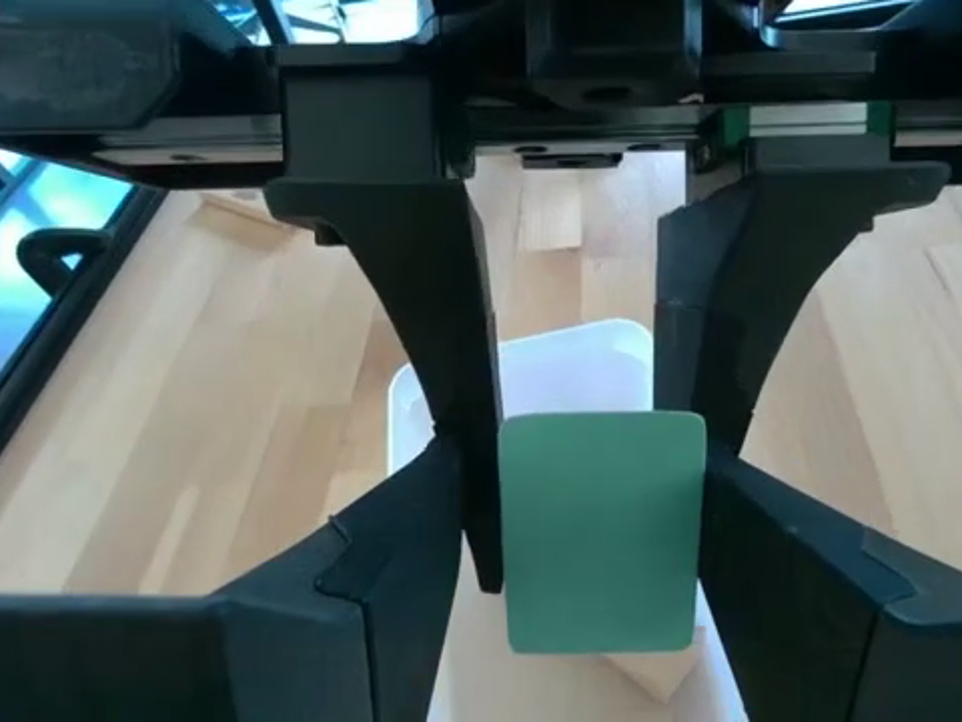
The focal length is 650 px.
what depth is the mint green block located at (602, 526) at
10.1 cm.
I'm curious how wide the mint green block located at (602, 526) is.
3.0 cm.
